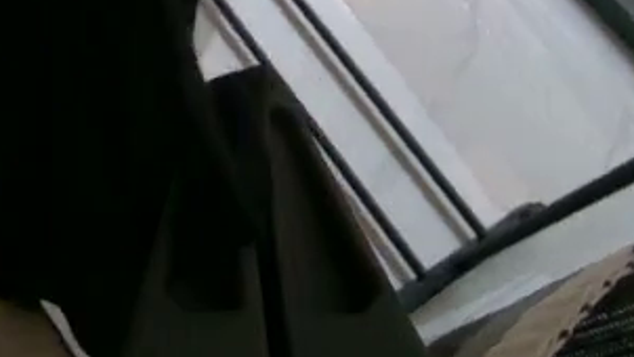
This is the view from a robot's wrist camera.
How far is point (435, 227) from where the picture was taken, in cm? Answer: From the lens, point (435, 227) is about 113.6 cm away.
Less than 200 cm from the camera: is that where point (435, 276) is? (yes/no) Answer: yes
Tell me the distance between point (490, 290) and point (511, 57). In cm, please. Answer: The 3D distance between point (490, 290) and point (511, 57) comes to 46.4 cm.
